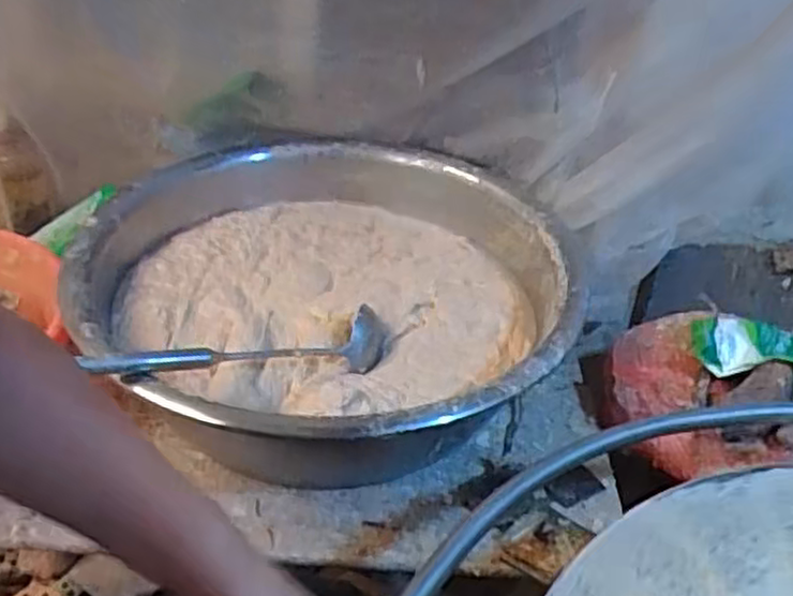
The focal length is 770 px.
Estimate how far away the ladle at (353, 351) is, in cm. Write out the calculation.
Edges: (85, 371), (380, 317)
True span: about 31.7 cm
Apparent span = sqrt((380 - 85)^2 + (371 - 317)^2) = 300 px
Distance from the camera = focal length * true span / apparent span = 770 * 31.7 / 300 = 81.4 cm
